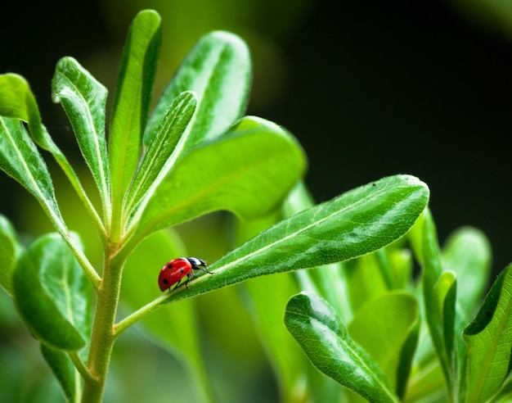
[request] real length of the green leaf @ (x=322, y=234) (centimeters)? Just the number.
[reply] 3.9
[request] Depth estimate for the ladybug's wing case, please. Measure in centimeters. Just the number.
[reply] 15.9
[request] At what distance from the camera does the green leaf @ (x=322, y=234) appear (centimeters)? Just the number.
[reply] 14.3
